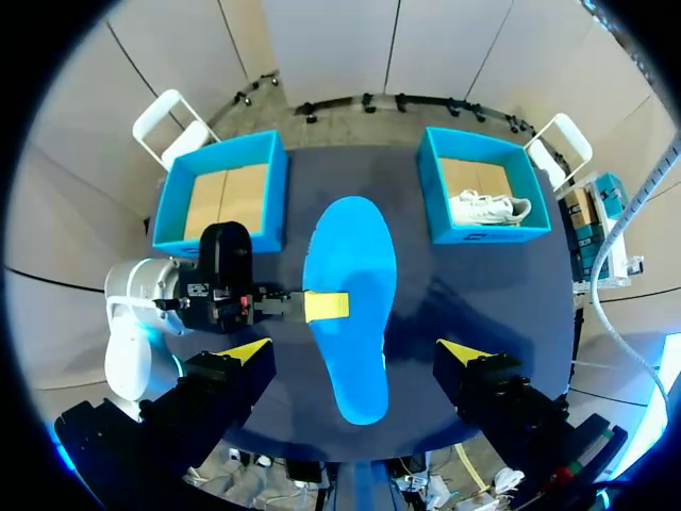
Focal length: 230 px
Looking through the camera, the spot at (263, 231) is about 44.3 cm away.
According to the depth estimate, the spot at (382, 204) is 61.1 cm from the camera.
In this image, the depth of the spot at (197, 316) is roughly 17.7 cm.
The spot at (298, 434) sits 48.6 cm from the camera.
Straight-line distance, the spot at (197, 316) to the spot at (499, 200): 69.0 cm.
